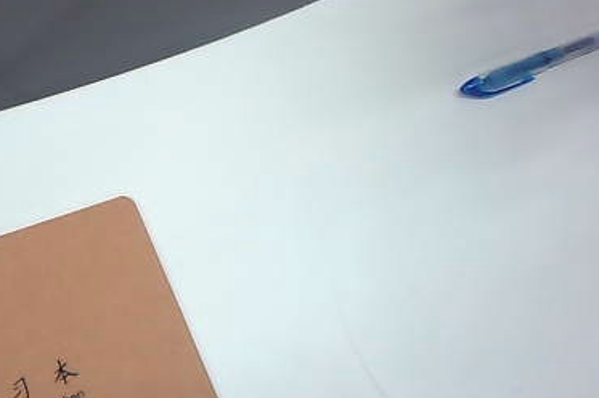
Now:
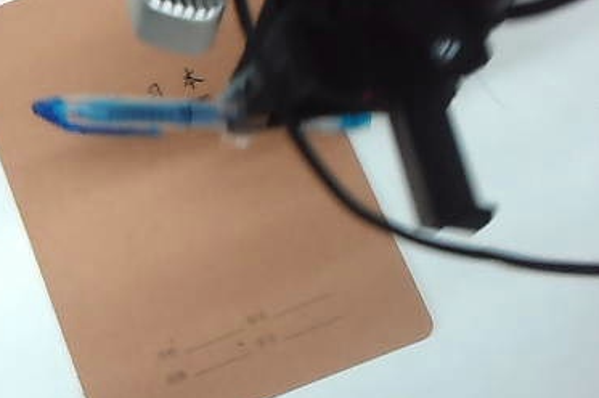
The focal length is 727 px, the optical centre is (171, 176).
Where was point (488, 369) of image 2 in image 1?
out of view
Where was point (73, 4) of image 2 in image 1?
out of view
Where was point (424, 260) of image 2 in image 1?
out of view
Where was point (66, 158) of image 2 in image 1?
out of view
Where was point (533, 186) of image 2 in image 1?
out of view
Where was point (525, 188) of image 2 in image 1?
out of view
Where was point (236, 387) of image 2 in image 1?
out of view
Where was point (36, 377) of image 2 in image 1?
out of view
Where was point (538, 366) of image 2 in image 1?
out of view
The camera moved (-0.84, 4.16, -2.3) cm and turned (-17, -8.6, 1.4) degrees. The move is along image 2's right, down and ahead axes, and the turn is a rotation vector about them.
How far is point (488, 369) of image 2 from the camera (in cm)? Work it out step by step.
In image 1: out of view, so can't triangulate
Depth ≈ 37.3 cm
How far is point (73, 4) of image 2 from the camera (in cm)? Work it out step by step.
In image 1: out of view, so can't triangulate
Depth ≈ 41.5 cm
